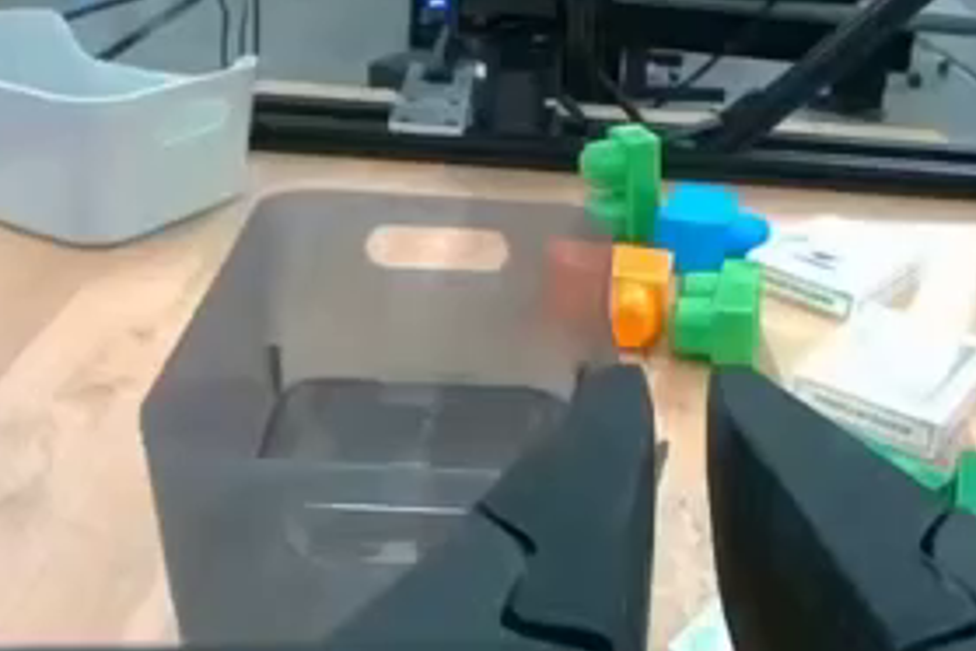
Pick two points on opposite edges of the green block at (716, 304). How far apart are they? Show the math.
Actual span ≈ 3.9 cm
Edge pixels: (713, 361), (719, 274)
Apparent span = √((719 - 713)² + (361 - 274)²) = 87 px
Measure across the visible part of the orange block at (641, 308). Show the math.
Actual span ≈ 4.6 cm
Edge pixels: (641, 246), (641, 348)
Apparent span = 348 - 246 = 102 px
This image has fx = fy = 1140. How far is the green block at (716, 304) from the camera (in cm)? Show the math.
Depth = focal length · actual span / apparent span = 1140 · 3.9 / 87 = 51.1 cm
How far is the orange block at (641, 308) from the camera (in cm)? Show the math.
Depth = focal length · actual span / apparent span = 1140 · 4.6 / 102 = 51.4 cm
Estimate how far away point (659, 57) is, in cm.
110.3
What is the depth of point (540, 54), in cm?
75.8
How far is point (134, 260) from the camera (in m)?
0.57
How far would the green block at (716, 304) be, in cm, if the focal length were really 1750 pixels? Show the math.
Depth = focal length · actual span / apparent span = 1750 · 3.9 / 87 = 78.4 cm
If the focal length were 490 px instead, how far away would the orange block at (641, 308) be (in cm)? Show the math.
Depth = focal length · actual span / apparent span = 490 · 4.6 / 102 = 22.1 cm
